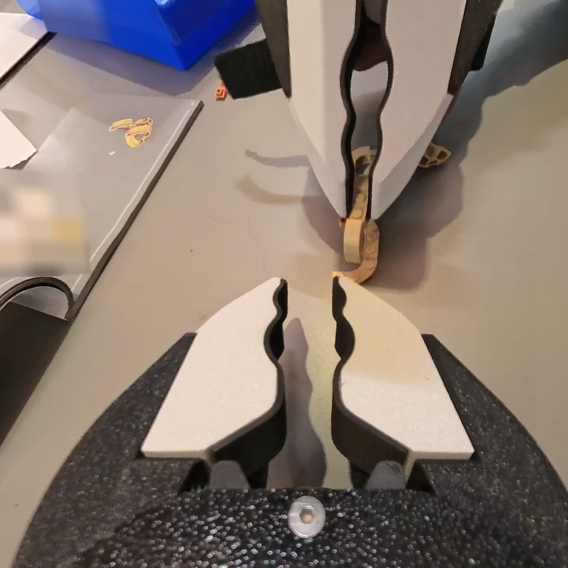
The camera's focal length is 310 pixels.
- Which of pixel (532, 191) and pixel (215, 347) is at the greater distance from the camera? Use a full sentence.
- Comparing how far pixel (532, 191) and pixel (215, 347) are from the camera, the farther is pixel (532, 191).
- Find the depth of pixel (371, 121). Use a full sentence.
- Relative to the camera, pixel (371, 121) sits at a depth of 0.220 m.
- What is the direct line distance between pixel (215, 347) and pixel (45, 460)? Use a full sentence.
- The vector from pixel (215, 347) to pixel (45, 460) has a length of 0.149 m.
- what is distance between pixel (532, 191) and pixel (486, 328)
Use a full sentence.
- The real-world distance between pixel (532, 191) and pixel (486, 328) is approximately 0.089 m.
